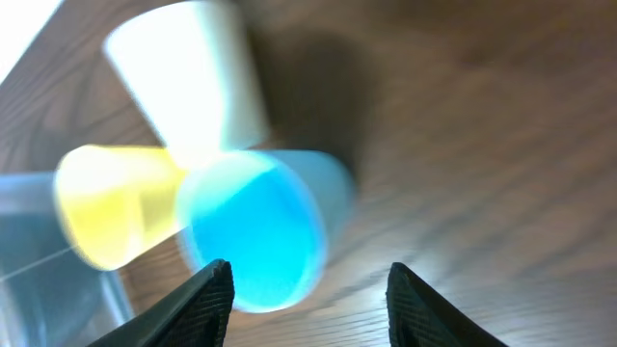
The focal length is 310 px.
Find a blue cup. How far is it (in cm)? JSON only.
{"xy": [256, 236], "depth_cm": 18.6}
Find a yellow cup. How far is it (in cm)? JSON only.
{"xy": [110, 208], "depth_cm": 20.2}
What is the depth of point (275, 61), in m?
0.211
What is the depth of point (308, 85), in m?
0.204
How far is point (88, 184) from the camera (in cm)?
19.8
